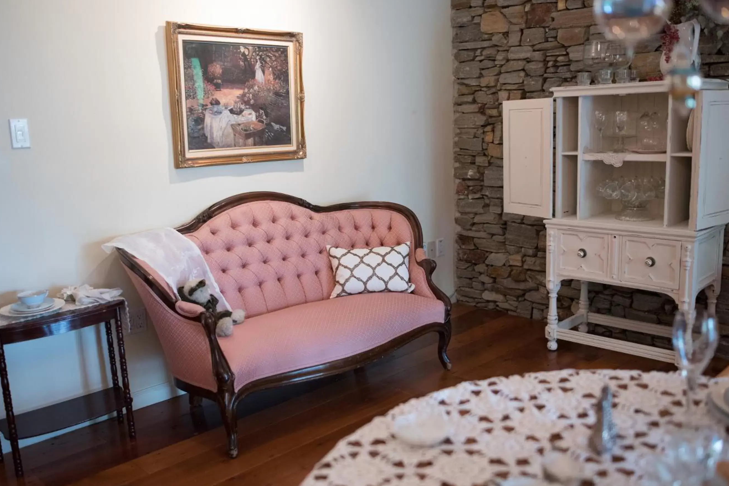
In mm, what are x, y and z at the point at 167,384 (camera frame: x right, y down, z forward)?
(-984, 704, 3435)

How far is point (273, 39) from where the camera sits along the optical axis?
366cm

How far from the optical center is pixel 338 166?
4114mm

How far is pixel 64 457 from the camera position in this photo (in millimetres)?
2846

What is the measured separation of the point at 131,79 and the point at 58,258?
0.88 meters

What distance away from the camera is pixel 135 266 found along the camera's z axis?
2.91 m

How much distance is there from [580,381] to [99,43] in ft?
8.31

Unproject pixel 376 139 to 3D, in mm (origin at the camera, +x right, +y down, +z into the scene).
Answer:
(75, -642, 4305)

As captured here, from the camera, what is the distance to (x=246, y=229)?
138 inches

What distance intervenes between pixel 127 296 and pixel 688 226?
106 inches

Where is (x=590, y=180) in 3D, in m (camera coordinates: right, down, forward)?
(1.24, -0.34, 3.80)

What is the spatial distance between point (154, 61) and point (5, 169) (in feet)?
2.76

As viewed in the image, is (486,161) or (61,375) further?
(486,161)

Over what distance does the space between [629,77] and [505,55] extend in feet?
3.03

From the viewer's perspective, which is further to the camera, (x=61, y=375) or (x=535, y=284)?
(x=535, y=284)

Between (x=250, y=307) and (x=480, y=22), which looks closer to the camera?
(x=250, y=307)

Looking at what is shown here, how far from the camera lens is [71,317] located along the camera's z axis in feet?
8.99

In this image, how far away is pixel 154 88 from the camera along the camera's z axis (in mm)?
3257

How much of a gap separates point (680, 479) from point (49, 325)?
2.37 m

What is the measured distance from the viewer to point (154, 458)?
2.79 metres

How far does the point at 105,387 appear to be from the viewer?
323cm
